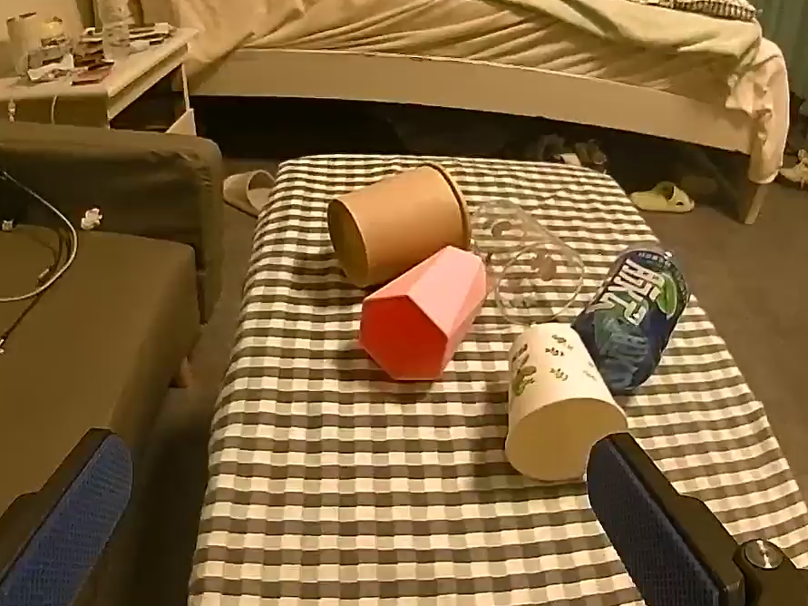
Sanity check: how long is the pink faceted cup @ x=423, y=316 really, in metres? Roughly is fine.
0.10m.

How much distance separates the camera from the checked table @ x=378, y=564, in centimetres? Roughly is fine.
27cm.

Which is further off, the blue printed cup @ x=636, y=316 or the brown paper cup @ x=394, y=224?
The brown paper cup.

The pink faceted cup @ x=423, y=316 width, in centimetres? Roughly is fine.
6cm.

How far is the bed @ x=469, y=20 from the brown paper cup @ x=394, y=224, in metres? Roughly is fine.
1.15m.

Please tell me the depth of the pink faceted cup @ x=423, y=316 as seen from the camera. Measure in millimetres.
338mm.

